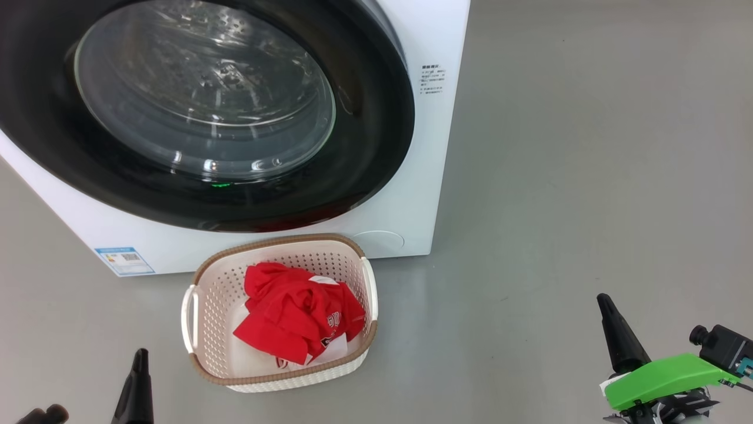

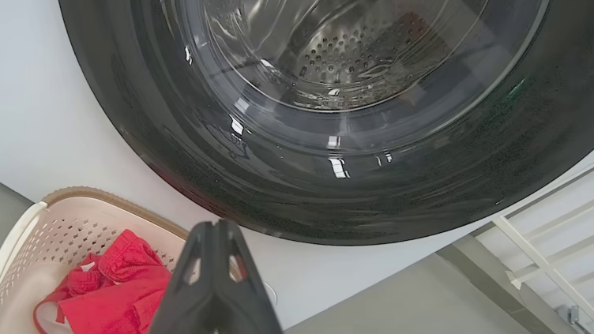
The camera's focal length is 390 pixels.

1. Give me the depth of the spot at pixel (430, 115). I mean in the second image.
371 mm.
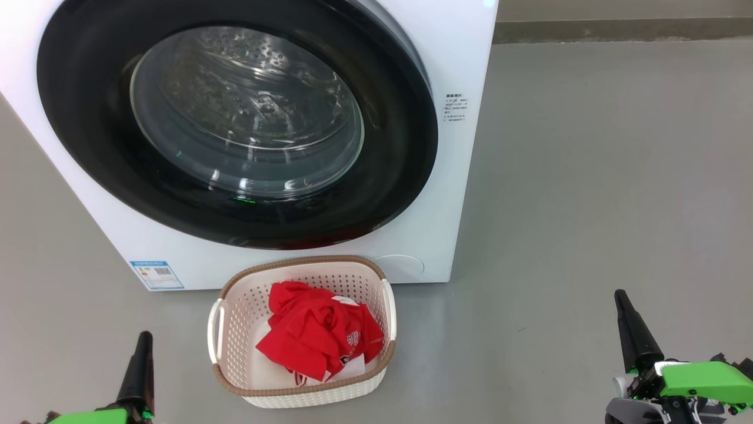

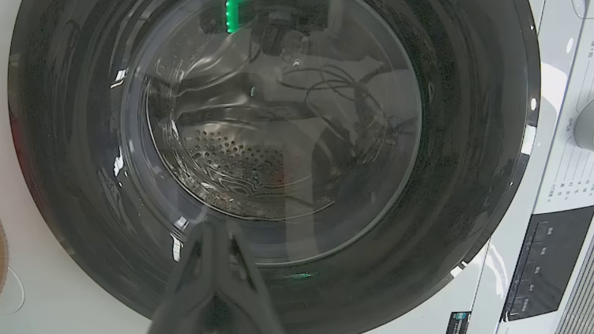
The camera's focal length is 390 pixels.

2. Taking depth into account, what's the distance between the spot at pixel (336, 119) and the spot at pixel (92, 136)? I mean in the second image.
249 mm.
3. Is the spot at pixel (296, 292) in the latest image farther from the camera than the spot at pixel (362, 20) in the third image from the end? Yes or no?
Yes.
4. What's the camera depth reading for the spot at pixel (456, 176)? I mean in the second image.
370 mm.
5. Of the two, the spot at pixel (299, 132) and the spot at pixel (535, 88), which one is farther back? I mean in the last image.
The spot at pixel (299, 132).
